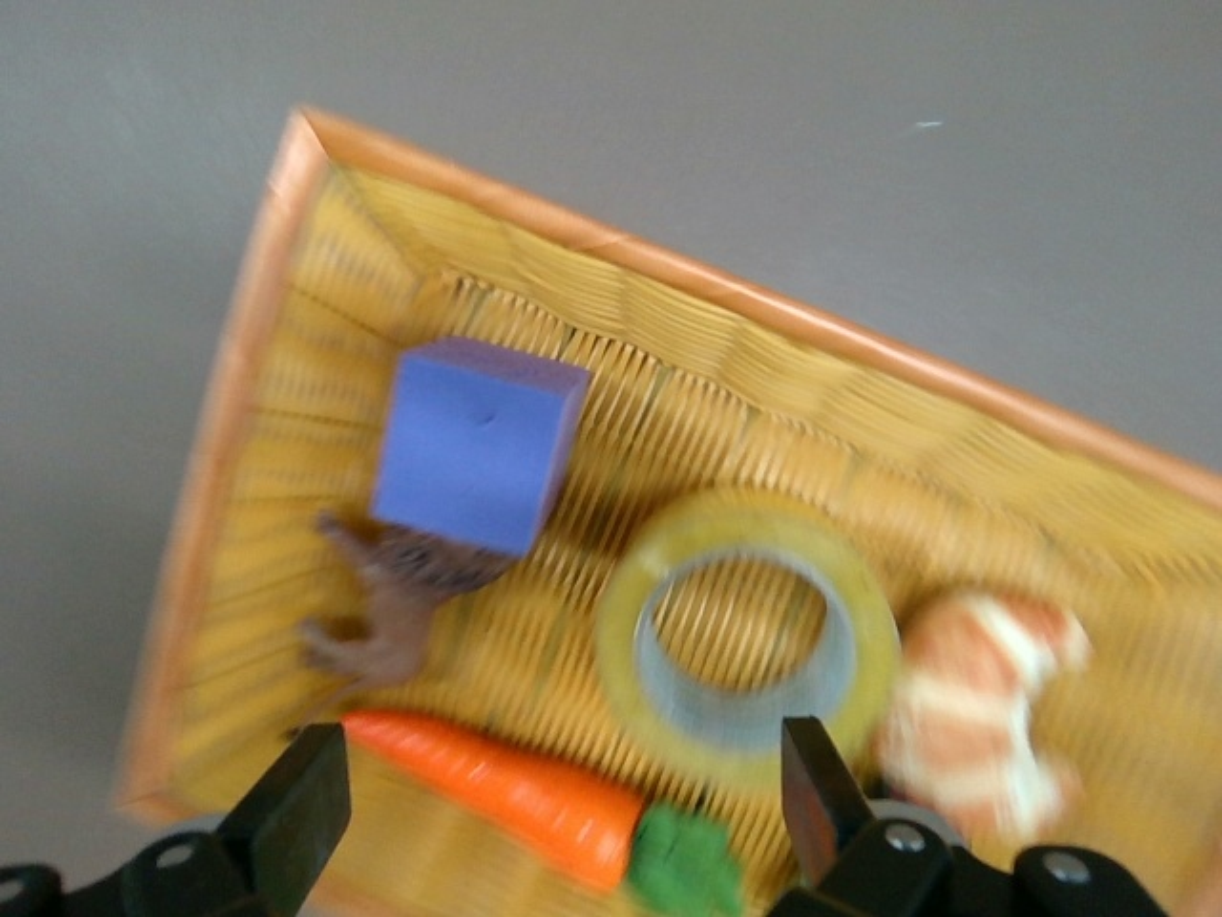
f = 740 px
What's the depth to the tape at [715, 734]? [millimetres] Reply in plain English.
The tape at [715, 734] sits 295 millimetres from the camera.

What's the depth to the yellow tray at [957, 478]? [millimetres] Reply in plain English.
The yellow tray at [957, 478] sits 290 millimetres from the camera.

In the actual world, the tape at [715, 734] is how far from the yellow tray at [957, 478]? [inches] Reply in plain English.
The direct distance between the tape at [715, 734] and the yellow tray at [957, 478] works out to 5.5 inches.

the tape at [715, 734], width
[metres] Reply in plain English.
The estimated width of the tape at [715, 734] is 0.112 metres.

